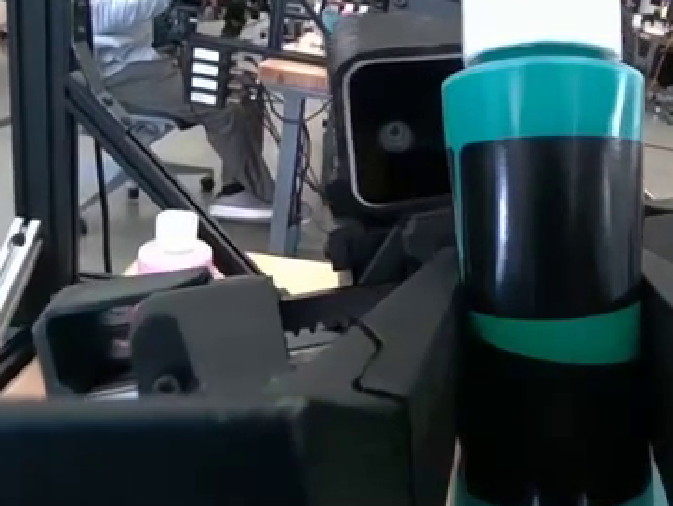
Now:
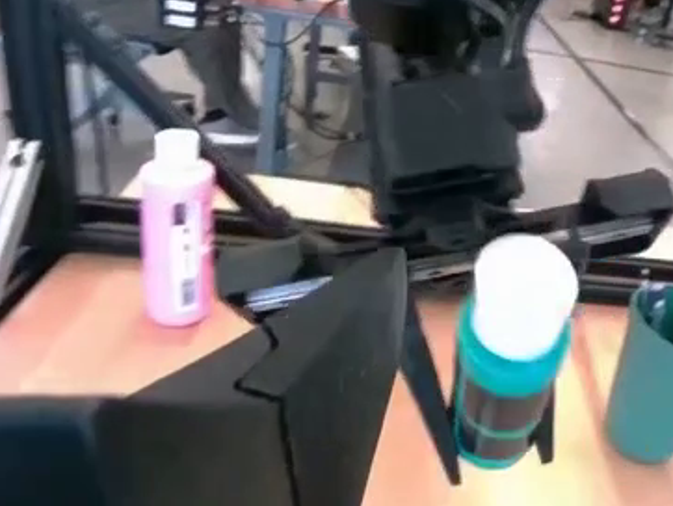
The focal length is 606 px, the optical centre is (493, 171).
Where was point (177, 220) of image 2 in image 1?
hidden
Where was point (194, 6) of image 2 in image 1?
[216, 84]
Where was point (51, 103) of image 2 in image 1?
[56, 183]
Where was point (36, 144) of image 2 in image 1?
[36, 223]
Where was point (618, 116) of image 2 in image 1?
hidden
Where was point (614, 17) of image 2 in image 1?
hidden
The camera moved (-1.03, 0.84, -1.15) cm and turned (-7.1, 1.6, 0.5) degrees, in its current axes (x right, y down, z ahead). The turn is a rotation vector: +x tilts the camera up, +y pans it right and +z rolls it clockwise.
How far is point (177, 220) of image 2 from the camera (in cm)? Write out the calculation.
Same point in image 1: hidden, so can't triangulate
Estimated depth ≈ 45.5 cm
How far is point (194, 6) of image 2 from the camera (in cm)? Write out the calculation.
Same point in image 1: (216, 84)
Lens distortion: small
Corrected for the turn = (216, 84) rotated by (7.1, -1.6, -0.5) degrees = (187, 6)
Shift in x = 187 - 194 = -7 px, too small to triangulate
Estimated depth ≈ 175.1 cm
